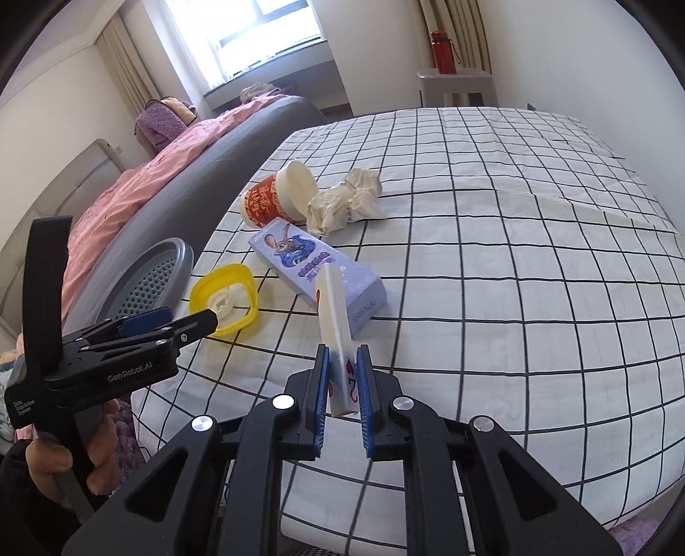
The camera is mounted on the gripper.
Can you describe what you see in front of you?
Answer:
A pair of black gripper jaws with blue tips is holding a thin white item above a table in a bedroom. On the table are a purple box with a cartoon character, a red and white paper cup on its side, a crumpled piece of paper or plastic, and a yellow ring-shaped object. A hand holding another black gripper is at the left, with a bed and a window behind.
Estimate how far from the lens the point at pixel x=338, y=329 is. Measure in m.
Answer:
That's 0.124 m.
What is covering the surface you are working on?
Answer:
A white cloth with a black grid pattern.
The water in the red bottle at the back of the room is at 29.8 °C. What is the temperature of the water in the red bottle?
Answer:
29.8 °C
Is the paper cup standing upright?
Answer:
No, it's on its side.
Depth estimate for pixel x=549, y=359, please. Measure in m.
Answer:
Roughly 0.131 m.
